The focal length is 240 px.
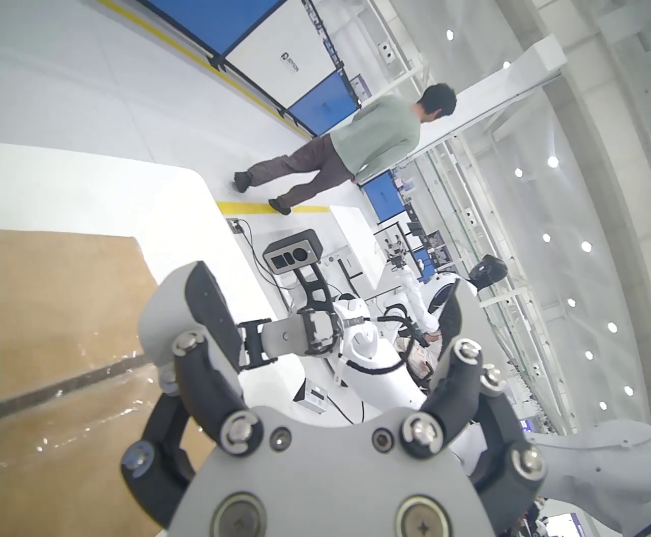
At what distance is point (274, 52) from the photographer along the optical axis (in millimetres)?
2562

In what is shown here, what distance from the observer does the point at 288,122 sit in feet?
12.251

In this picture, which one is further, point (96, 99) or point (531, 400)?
point (531, 400)

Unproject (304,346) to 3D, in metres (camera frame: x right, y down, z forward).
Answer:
(-0.026, 0.077, 0.243)

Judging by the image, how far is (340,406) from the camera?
6.019 feet

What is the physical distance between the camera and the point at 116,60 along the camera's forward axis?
1.288 metres

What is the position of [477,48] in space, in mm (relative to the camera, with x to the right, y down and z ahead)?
(2733, -4146, 4195)

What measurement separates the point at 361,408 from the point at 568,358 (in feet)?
19.861

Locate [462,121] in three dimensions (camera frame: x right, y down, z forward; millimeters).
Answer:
(2288, -2589, 4138)

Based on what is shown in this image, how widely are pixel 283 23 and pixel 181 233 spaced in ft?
9.846

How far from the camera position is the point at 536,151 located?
443.0 cm

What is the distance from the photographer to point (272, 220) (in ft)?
7.259

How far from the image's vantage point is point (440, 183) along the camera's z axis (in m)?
5.707

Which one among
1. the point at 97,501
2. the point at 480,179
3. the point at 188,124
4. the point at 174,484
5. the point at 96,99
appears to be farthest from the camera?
the point at 480,179

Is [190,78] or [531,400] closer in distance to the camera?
[190,78]

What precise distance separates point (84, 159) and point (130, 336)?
1.195 feet

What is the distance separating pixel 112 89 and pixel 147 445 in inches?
75.25

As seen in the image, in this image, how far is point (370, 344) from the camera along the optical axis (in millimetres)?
373

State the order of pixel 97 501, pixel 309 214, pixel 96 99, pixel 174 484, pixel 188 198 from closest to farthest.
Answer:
pixel 174 484 < pixel 97 501 < pixel 188 198 < pixel 96 99 < pixel 309 214

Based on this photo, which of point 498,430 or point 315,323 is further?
point 315,323

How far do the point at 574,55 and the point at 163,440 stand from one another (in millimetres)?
5468

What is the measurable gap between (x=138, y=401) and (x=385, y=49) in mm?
6528

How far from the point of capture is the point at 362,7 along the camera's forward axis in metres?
4.263
